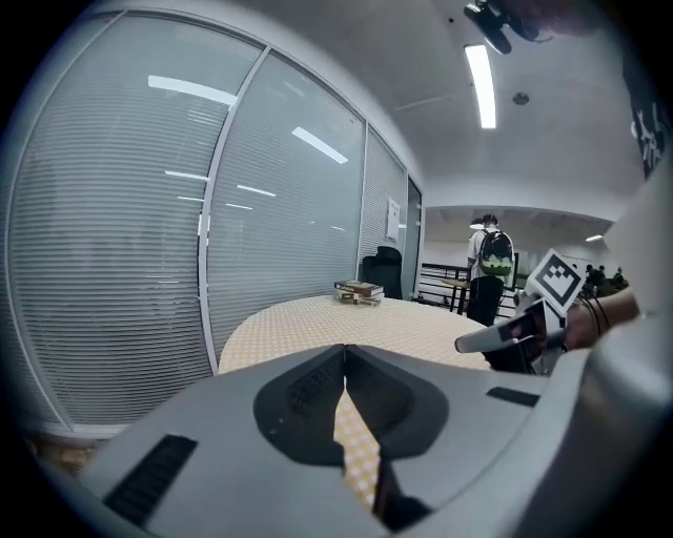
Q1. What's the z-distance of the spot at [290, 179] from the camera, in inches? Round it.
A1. Approximately 32 inches.

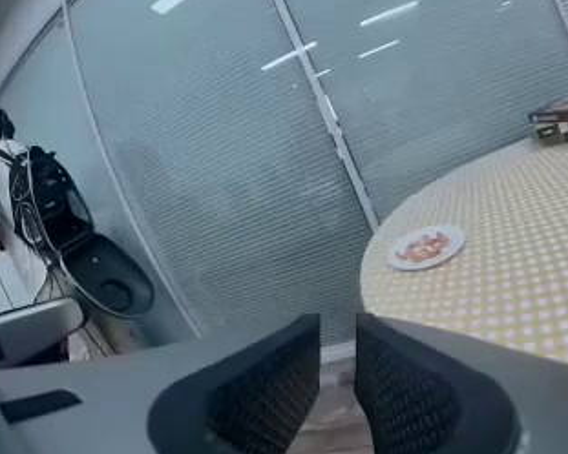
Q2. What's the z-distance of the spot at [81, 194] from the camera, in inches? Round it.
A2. Approximately 56 inches.

